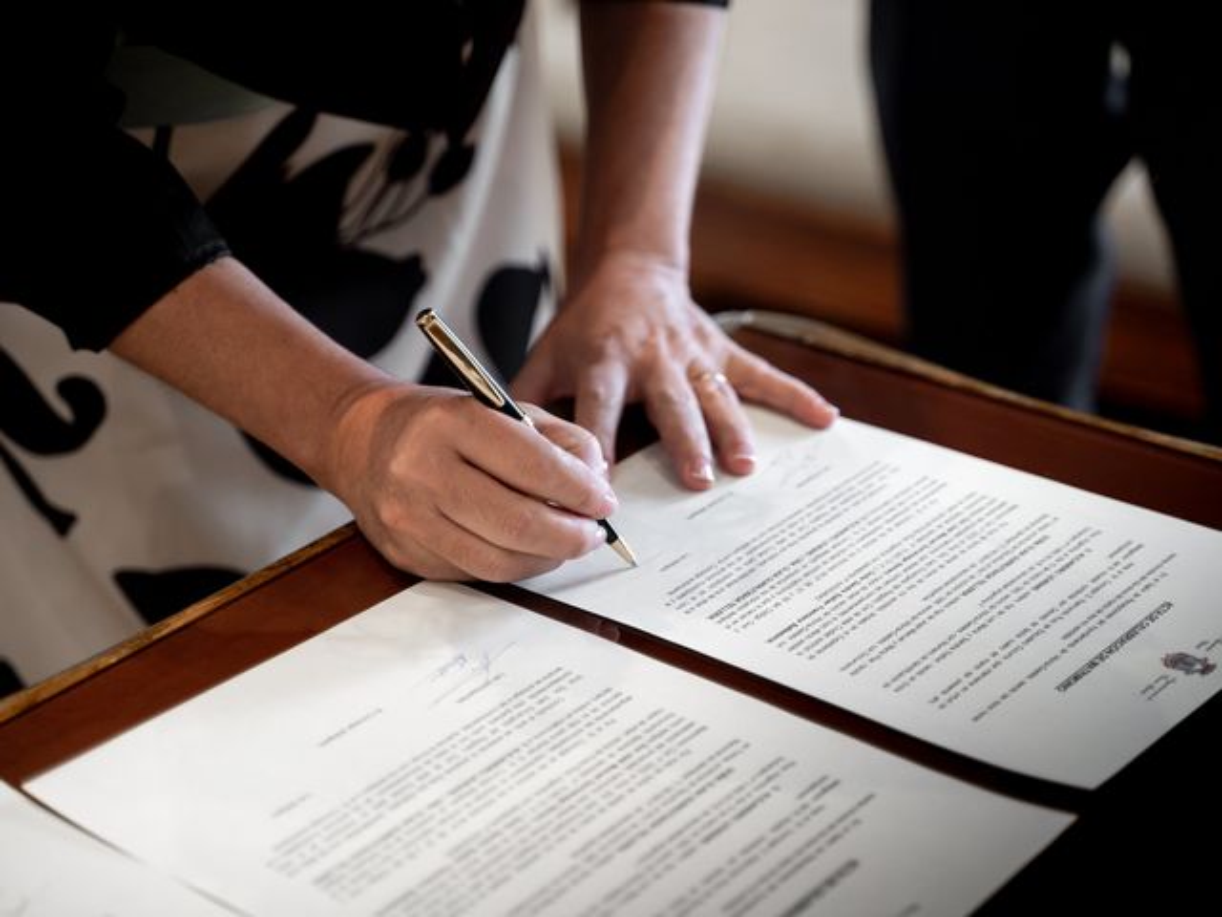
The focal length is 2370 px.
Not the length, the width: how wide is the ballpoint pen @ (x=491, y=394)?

0.4 inches

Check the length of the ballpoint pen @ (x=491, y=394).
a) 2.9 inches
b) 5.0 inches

b) 5.0 inches

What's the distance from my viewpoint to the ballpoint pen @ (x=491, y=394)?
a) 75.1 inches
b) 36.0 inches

b) 36.0 inches

